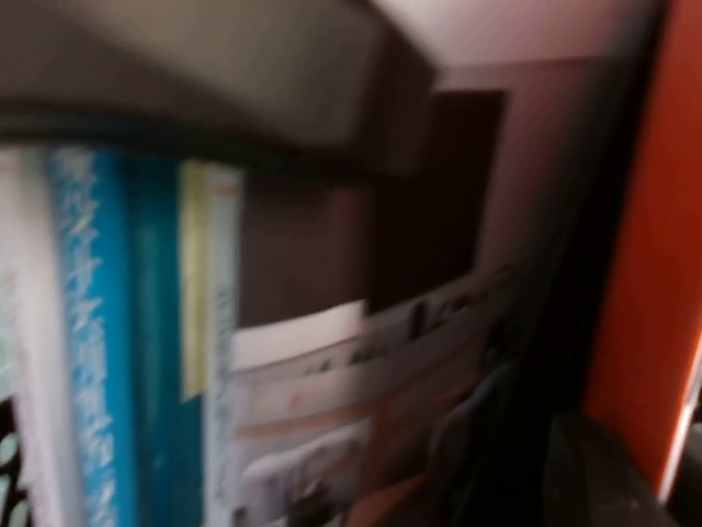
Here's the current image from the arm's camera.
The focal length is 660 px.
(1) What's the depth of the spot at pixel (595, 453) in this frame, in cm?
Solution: 9.4
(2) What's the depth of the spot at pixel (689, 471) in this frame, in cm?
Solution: 9.4
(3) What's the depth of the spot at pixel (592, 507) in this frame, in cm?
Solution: 8.1
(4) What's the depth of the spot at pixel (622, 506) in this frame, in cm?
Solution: 8.1
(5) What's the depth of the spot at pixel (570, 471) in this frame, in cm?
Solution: 9.5
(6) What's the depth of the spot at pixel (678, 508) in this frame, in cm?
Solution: 9.5
